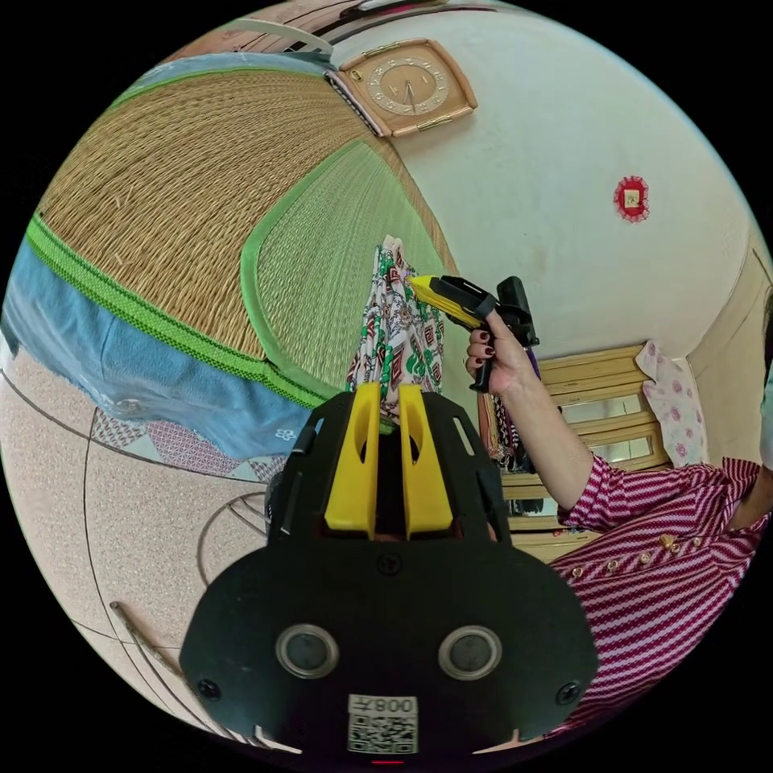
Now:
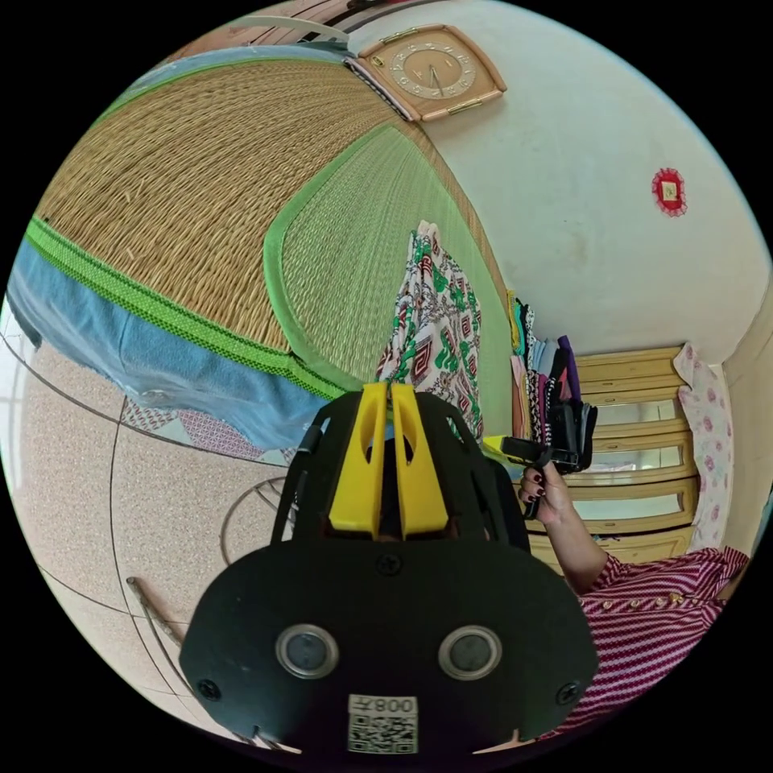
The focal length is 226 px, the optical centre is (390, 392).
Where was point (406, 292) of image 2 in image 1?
[373, 303]
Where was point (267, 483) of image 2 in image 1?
[240, 499]
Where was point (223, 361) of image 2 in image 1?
[202, 367]
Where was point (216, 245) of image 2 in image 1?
[197, 256]
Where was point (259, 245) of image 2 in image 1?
[237, 258]
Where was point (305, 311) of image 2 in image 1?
[278, 320]
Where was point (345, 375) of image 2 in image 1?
[317, 381]
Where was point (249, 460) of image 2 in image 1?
[219, 476]
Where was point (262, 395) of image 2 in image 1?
[238, 401]
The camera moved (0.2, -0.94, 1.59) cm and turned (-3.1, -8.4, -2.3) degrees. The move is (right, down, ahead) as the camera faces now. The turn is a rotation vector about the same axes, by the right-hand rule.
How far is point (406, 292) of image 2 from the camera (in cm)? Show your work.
Match in image 1: (373, 303)
Lens distortion: small
Corrected for the turn = (373, 303) rotated by (3.1, 8.4, 2.3) degrees = (410, 288)
Disparity in x = 410 - 406 = 4 px, too small to triangulate
Depth by eye ≈ 31.5 cm
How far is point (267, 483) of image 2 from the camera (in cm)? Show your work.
Match in image 1: (240, 499)
Lens distortion: too large to triangulate
Depth by eye ≈ 71.0 cm
